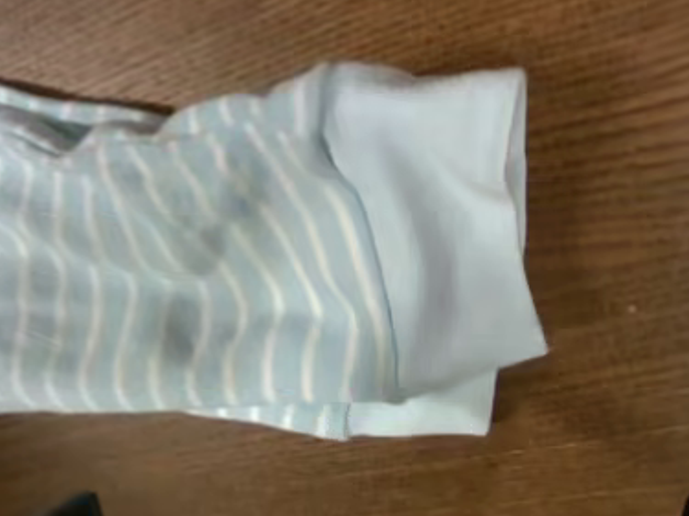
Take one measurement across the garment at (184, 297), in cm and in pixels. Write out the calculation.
True span ≈ 8.1 cm
Edge pixels: (184, 109), (184, 410)
Span in the image = 410 − 109 = 301 px
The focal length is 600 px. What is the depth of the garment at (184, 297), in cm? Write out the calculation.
Distance from the camera = focal length × true span / span in the image = 600 × 8.1 / 301 = 16.1 cm
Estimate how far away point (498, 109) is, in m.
0.120
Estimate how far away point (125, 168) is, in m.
0.153
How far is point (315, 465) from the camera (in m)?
0.170
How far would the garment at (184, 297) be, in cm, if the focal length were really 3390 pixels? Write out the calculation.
Distance from the camera = focal length × true span / span in the image = 3390 × 8.1 / 301 = 91.2 cm
